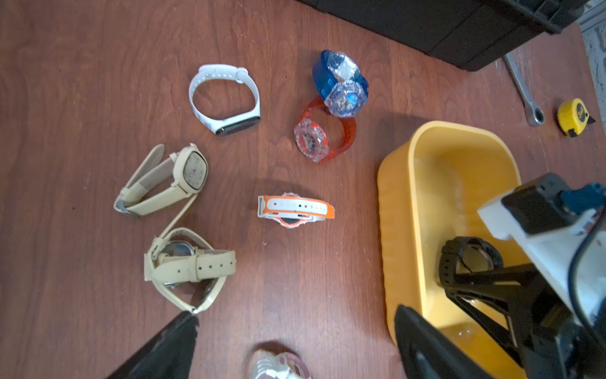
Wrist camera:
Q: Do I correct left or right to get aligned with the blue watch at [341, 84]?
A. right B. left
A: A
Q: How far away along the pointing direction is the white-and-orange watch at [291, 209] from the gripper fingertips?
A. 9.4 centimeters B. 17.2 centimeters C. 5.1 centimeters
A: A
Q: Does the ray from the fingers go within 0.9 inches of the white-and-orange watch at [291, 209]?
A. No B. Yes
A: B
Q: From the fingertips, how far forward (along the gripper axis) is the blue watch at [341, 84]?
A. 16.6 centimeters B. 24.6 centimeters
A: A
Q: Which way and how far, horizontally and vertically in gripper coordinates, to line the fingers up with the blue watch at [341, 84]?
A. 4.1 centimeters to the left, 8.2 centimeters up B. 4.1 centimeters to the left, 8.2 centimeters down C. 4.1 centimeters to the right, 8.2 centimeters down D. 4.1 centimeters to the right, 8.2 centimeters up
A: D
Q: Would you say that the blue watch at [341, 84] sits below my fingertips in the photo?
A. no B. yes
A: A
